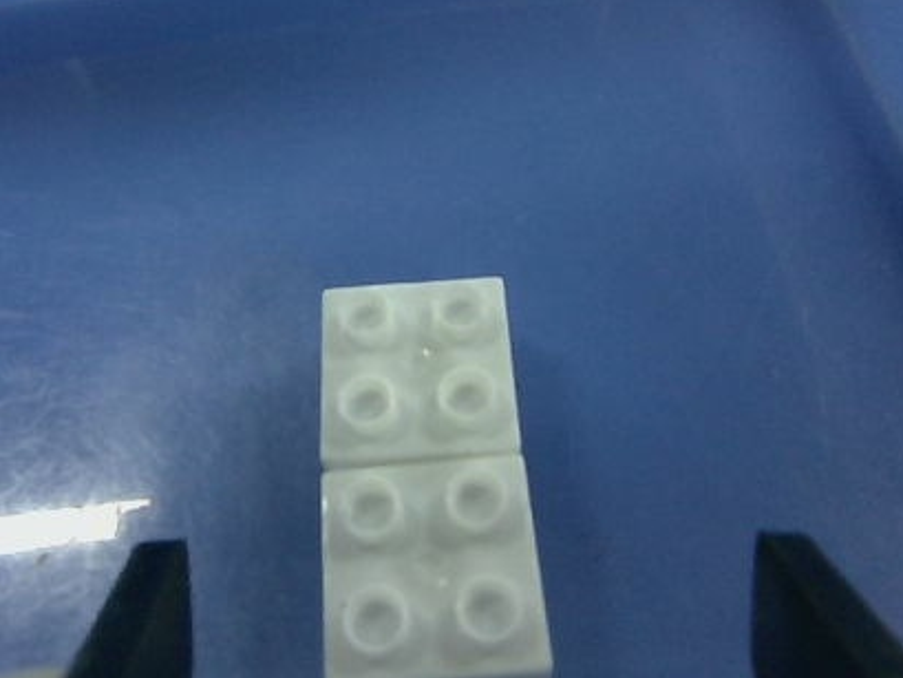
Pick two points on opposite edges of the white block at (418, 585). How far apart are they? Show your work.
Physical size ≈ 3.1 cm
Endpoints: (324, 593), (538, 575)
Apparent size = √((538 - 324)² + (593 - 575)²) = 215 px
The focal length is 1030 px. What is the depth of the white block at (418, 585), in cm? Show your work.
Depth = focal length · physical size / apparent size = 1030 · 3.1 / 215 = 14.9 cm
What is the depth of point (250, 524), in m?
0.177
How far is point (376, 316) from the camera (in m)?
0.175
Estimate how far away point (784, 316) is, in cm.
19.1
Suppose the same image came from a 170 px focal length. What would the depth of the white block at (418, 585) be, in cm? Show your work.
Depth = focal length · physical size / apparent size = 170 · 3.1 / 215 = 2.5 cm
